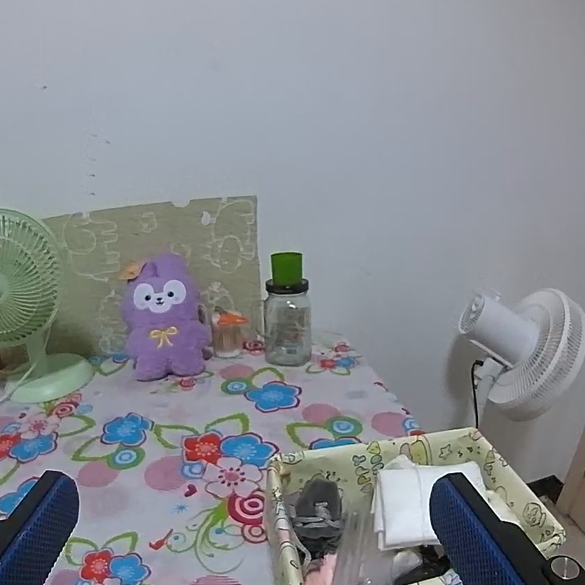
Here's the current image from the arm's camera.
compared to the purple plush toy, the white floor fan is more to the right in this shot.
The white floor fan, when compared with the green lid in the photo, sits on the right.
